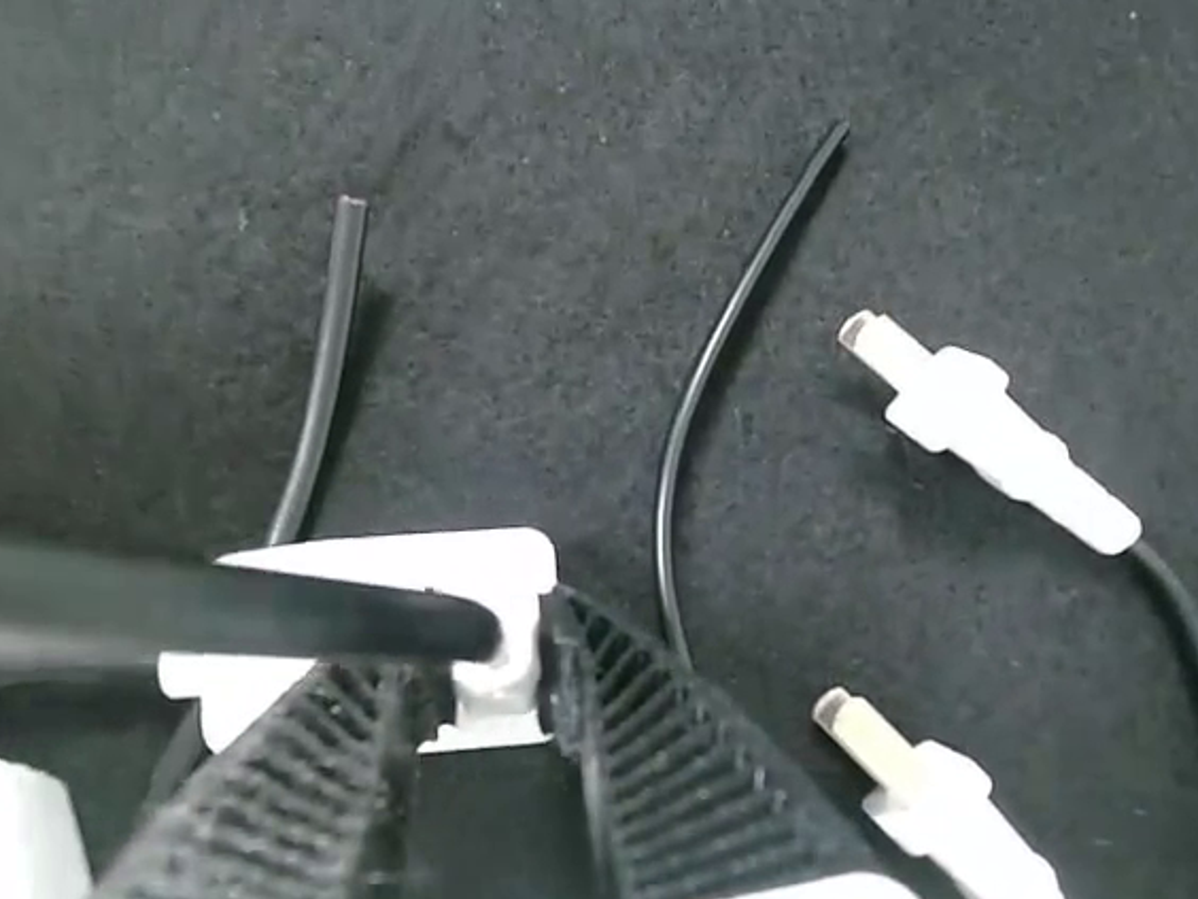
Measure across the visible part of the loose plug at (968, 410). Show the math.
Physical size ~ 5.3 cm
Edges: (837, 333), (1124, 503)
Size in pixels = sqrt((1124 - 837)**2 + (503 - 333)**2) = 334 px
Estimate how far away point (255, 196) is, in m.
0.161
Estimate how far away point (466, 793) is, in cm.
14.4
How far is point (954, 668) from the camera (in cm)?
14.7
